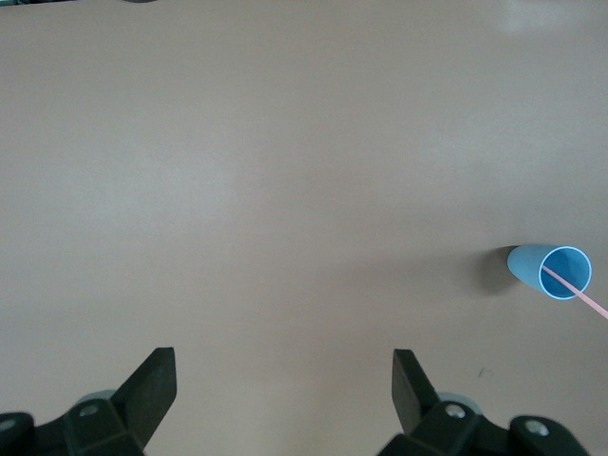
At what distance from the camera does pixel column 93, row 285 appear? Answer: 61.8 centimeters
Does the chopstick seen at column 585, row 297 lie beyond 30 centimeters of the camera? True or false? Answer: true
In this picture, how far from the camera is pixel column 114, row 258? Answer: 61.5 centimeters
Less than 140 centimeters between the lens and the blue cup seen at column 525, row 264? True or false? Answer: true
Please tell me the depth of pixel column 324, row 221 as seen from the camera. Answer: 61.8 centimeters
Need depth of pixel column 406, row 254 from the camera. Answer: 62.6 centimeters
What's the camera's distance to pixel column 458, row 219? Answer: 62.3 centimeters
